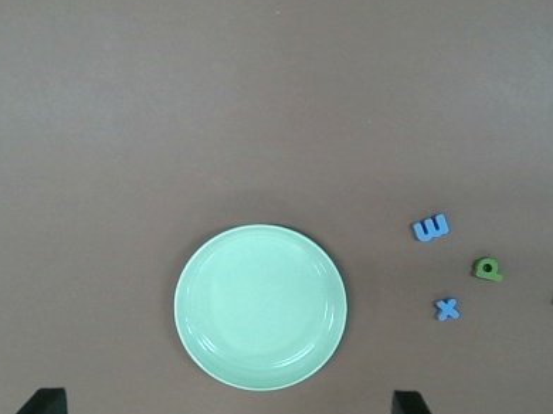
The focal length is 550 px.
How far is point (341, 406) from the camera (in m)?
0.678
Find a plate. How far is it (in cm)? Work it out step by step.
Location: (261, 301)
Endpoints: (175, 307), (346, 307)
Apparent size = 346 - 175 = 171 px
Actual size ≈ 19.9 cm
Depth = focal length · actual size / apparent size = 550 · 19.9 / 171 = 64.0 cm
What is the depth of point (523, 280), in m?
0.653
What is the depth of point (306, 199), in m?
0.643
